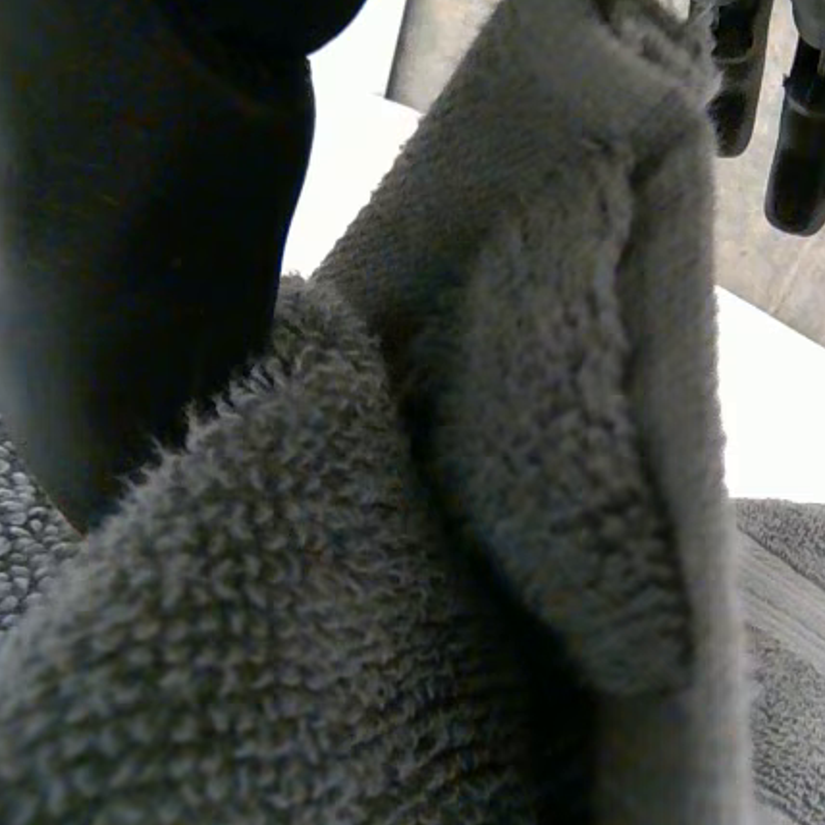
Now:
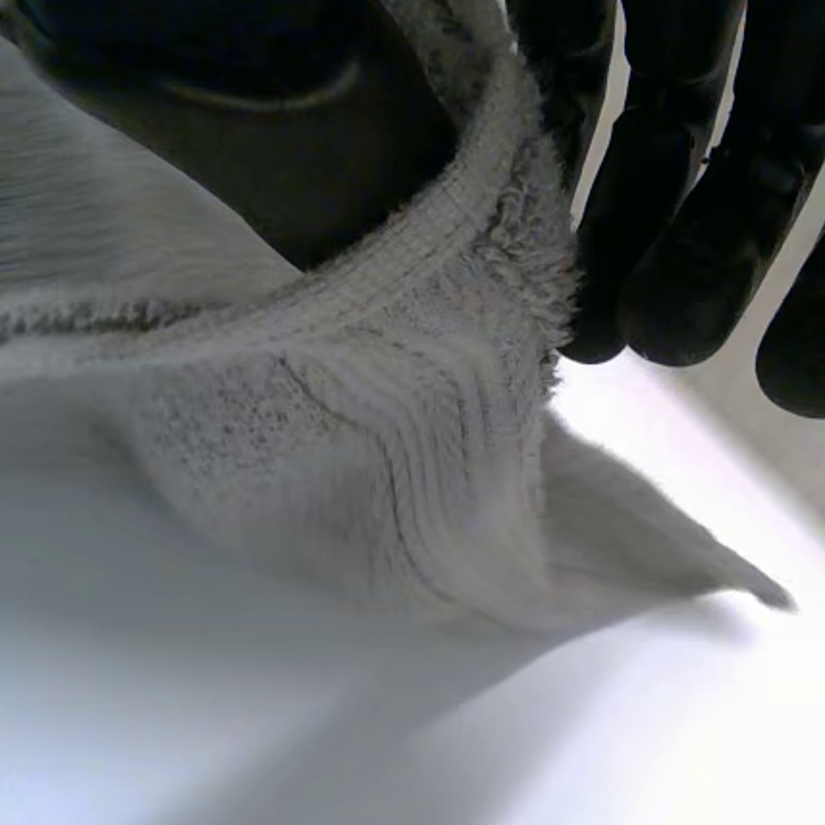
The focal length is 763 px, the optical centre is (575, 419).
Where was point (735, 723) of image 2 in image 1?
out of view
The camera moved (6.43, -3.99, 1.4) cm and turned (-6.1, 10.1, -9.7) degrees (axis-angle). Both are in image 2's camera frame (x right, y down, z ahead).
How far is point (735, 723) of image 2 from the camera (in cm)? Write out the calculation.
In image 1: out of view, so can't triangulate
Estimated depth ≈ 41.0 cm
